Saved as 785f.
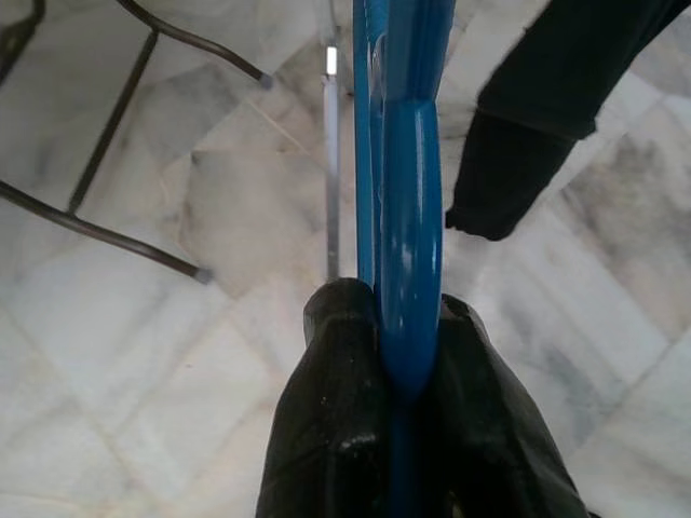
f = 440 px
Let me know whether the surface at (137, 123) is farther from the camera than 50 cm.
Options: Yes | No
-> Yes
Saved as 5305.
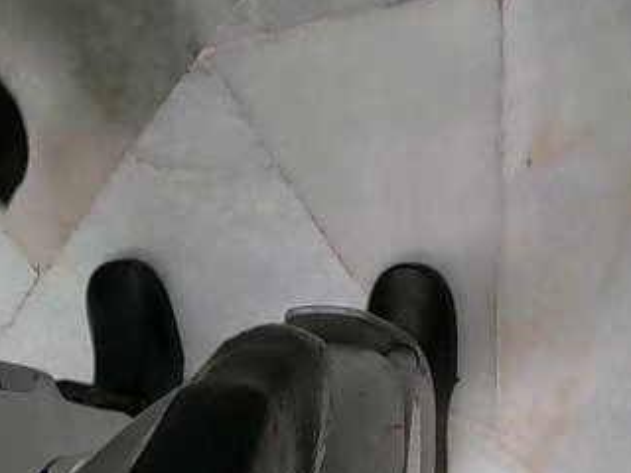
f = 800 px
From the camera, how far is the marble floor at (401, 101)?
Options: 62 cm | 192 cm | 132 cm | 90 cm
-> 62 cm
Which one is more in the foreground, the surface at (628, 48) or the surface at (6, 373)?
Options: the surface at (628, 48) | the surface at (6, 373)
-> the surface at (6, 373)
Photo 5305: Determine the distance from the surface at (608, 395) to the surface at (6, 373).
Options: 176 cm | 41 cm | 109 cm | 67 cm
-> 41 cm
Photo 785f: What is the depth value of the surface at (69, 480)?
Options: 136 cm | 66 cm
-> 66 cm
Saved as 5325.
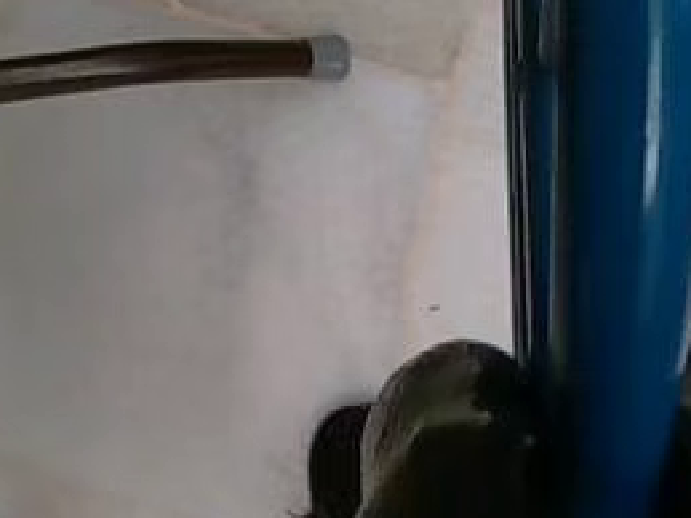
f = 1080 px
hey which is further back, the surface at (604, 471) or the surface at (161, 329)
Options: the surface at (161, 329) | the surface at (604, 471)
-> the surface at (161, 329)
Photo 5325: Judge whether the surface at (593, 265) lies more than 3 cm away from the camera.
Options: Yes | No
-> Yes
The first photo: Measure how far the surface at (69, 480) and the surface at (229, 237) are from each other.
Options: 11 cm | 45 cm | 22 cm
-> 45 cm
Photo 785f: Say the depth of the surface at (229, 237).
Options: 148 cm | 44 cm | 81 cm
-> 81 cm
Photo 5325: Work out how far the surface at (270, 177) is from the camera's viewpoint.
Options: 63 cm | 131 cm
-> 63 cm
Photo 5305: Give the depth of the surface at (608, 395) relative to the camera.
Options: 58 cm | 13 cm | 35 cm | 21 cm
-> 58 cm
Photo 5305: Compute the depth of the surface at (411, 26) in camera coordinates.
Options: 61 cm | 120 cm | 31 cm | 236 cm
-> 61 cm
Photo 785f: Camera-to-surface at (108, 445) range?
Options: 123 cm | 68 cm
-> 68 cm
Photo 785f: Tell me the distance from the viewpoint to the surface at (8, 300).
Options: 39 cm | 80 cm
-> 80 cm
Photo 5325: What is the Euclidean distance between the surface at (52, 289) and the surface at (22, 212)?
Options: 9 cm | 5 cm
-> 5 cm
